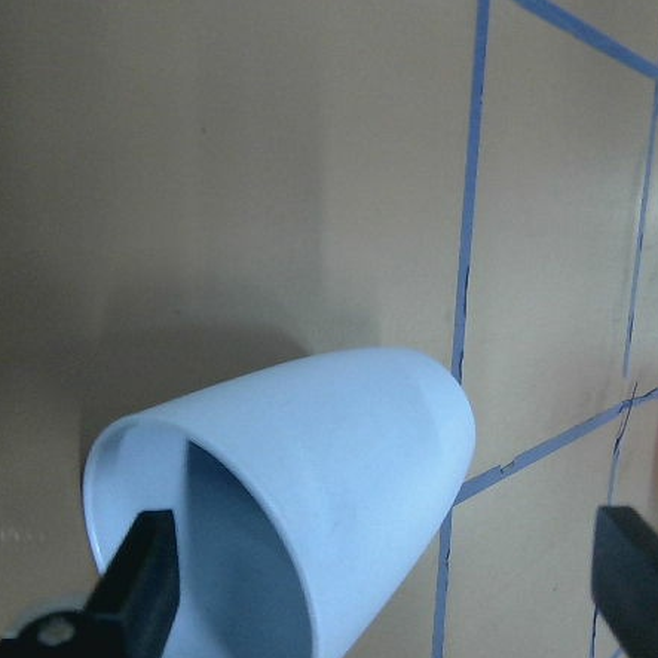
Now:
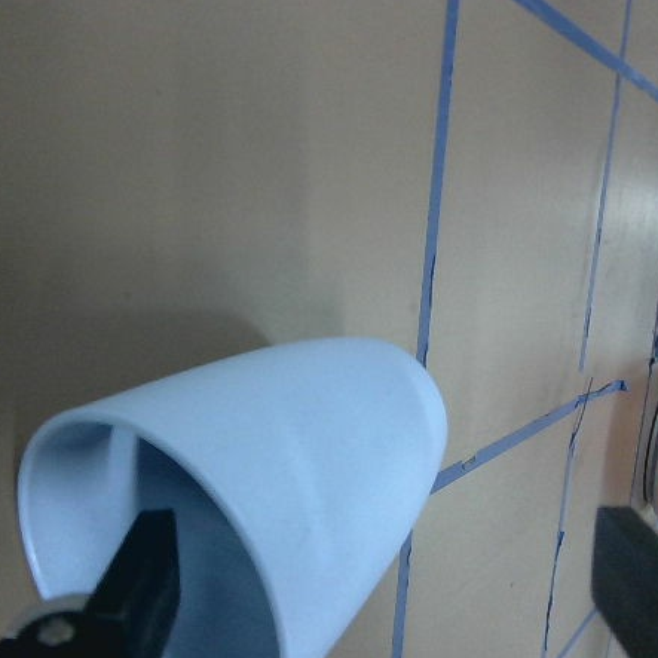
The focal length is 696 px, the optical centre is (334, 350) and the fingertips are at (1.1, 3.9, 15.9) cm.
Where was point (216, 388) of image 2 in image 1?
[256, 397]
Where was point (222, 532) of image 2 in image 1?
[262, 527]
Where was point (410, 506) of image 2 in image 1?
[436, 506]
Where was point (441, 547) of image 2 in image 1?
[480, 549]
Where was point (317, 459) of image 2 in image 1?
[347, 461]
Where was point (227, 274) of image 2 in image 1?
[267, 289]
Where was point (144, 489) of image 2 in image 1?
[195, 487]
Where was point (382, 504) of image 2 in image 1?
[409, 503]
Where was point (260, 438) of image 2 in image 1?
[295, 443]
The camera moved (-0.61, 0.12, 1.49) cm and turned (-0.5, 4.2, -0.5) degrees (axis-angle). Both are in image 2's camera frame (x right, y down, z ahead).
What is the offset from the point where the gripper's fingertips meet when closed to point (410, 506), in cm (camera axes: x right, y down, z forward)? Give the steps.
In image 1: (436, 506)
Lens distortion: small
Without the rotation = (436, 506) rotated by (0.5, -4.2, 0.5) degrees = (383, 499)
Shift in x = 383 - 410 = -27 px
Pixels from centre = 383 - 334 = 49 px
Depth = (focal length × move right - pixels from centre × move ahead) / shift = (696 × (-0.61) - 49 × 1.49) / (-27) = (-424.56 - 73.01) / (-27) = -497.57 / (-27) = 18.4 cm
Right of the camera = (x - centre x) × depth / focal length = (410 - 334) × 18.4 / 696 = 2.0 cm
Down from the camera = (y - centre y) × depth / focal length = (506 - 350) × 18.4 / 696 = 4.1 cm
From the fingertips = (right, down, depth) - fingertips = (2.0, 4.1, 18.4) - (1.1, 3.9, 15.9) = (0.9, 0.2, 2.5) cm
Between the fingers? no
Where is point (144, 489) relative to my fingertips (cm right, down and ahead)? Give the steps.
In image 1: (195, 487)
Lens distortion: small
Without the rotation = (195, 487) rotated by (0.5, -4.2, 0.5) degrees = (140, 482)
Shift in y = 482 - 489 = -7 px, too small to triangulate
Estimated depth ≈ 18.9 cm
Right of the camera = (x - centre x) × depth / focal length = (144 - 334) × 18.9 / 696 = -5.2 cm
Down from the camera = (y - centre y) × depth / focal length = (489 - 350) × 18.9 / 696 = 3.8 cm
From the fingertips = (right, down, depth) - fingertips = (-5.2, 3.8, 18.9) - (1.1, 3.9, 15.9) = (-6.3, -0.1, 3.0) cm
Between the fingers? no
